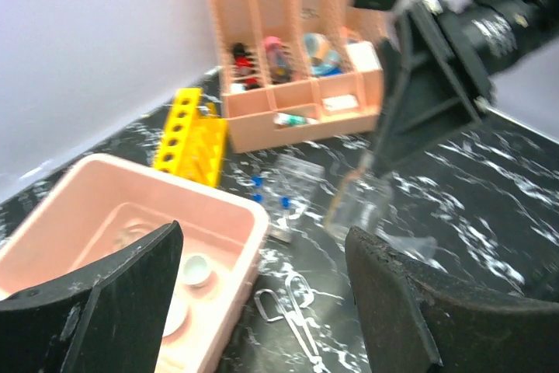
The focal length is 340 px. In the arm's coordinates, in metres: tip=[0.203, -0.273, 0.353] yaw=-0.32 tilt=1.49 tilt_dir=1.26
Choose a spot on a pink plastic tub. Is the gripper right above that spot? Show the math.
Pink plastic tub: pixel (113, 200)
Where the gripper would land: (289, 358)
Error right in the image ≈ -0.262 m
Error up in the image ≈ 0.212 m
Image right, in the arm's axes = (cos(yaw), sin(yaw)) = (cos(-0.32), sin(-0.32)) = (0.949, -0.315)
Image up, in the arm's axes = (-sin(yaw), cos(yaw)) = (0.315, 0.949)
Move = error right * image right + error up * image up = -0.262 * (0.949, -0.315) + 0.212 * (0.315, 0.949) = (-0.182, 0.284) m
New position = tip + move = (0.203, -0.273) + (-0.182, 0.284) = (0.021, 0.011) m
Distance to move = sqrt((-0.182)^2 + 0.284^2) = 0.337 m
Lined up (within 0.02 m)? 0.337 >= 0.02, so no
